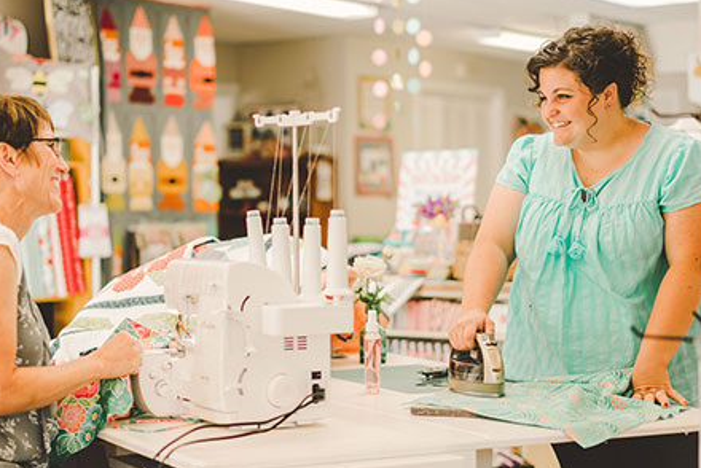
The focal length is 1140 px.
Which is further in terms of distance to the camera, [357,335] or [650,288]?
[357,335]

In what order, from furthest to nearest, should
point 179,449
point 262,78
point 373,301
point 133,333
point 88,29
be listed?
point 262,78 > point 88,29 > point 373,301 > point 133,333 > point 179,449

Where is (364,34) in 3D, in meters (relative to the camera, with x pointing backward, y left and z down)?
(-8.75, -0.10, -1.54)

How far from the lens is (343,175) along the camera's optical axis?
8946 mm

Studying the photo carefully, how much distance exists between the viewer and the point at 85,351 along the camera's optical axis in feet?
8.46

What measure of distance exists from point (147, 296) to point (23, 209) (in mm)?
694

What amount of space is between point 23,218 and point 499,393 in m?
1.07

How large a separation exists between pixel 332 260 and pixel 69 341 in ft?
2.27

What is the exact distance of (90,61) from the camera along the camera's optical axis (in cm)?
643

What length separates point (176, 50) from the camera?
7.02 metres

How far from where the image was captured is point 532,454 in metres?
4.50

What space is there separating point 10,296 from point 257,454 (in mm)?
521

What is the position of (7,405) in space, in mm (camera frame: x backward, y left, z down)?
(-1985, 598, 299)

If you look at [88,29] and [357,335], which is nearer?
[357,335]

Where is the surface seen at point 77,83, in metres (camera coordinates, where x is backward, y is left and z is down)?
(-5.95, 1.44, -0.79)

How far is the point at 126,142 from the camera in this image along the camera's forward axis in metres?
6.78

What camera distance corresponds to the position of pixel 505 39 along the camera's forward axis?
29.5ft

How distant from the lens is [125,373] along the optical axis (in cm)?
227

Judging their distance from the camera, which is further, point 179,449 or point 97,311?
point 97,311

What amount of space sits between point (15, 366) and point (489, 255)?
119 cm

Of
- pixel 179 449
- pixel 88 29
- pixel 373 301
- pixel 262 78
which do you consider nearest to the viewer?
pixel 179 449

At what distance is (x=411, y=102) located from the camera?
31.3 feet

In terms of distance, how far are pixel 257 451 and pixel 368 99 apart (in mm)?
7007
